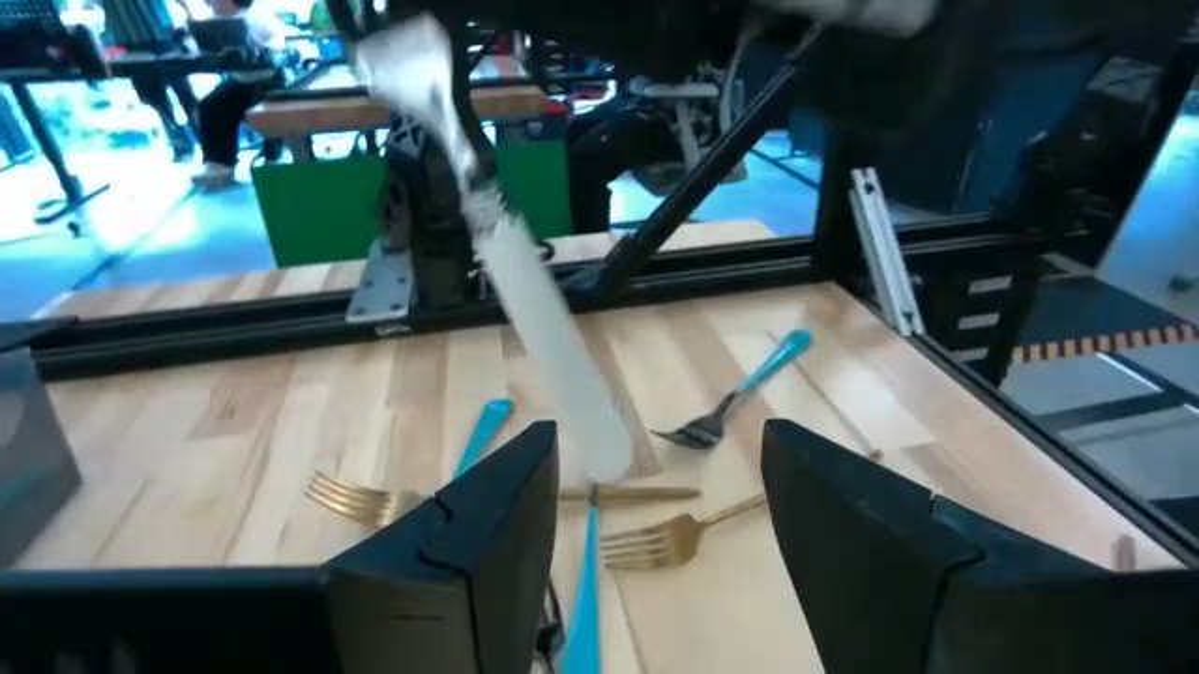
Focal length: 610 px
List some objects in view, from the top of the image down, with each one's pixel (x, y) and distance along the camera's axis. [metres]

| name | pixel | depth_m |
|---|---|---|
| green panel | [311, 212] | 1.580 |
| fork with blue handle | [703, 431] | 0.389 |
| gold fork | [370, 506] | 0.339 |
| gold fork | [673, 542] | 0.316 |

